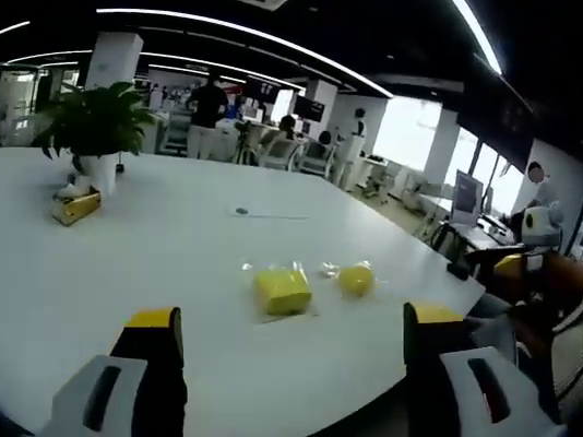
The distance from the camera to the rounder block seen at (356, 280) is 46.2 centimetres.
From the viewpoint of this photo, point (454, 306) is 48.6 centimetres away.
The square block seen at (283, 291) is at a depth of 37.2 centimetres.
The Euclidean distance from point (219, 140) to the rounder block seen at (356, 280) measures 307.3 centimetres.
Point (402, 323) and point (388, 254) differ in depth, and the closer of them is point (402, 323).
